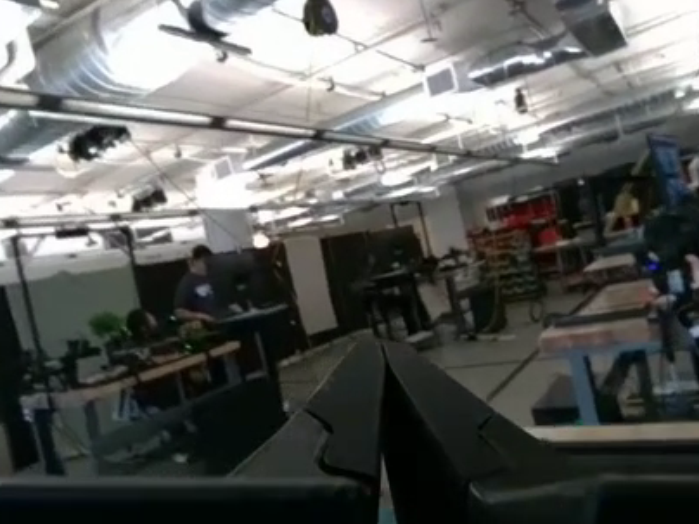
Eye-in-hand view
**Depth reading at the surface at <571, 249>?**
It's about 17.3 feet away.

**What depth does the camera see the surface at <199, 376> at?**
About 12.3 feet from the camera.

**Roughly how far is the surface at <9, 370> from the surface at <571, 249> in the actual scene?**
15.8 feet or so.

